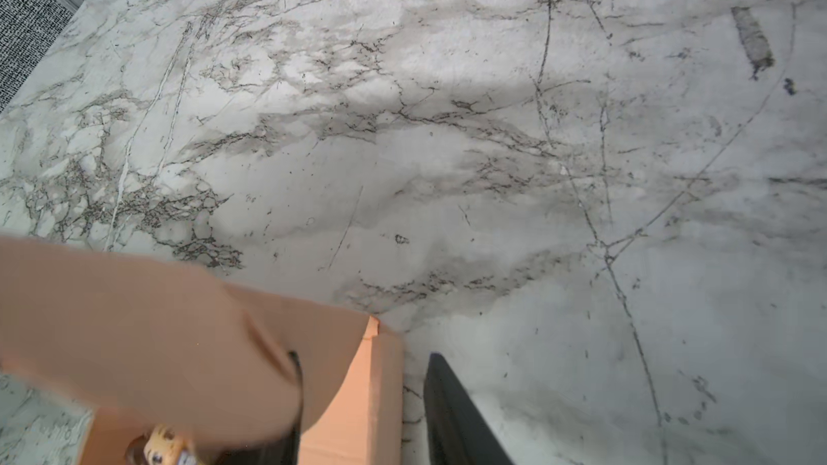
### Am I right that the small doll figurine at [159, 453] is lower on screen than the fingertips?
yes

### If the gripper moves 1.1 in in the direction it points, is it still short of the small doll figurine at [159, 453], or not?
yes

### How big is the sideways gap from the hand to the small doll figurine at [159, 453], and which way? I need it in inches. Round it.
4 in left

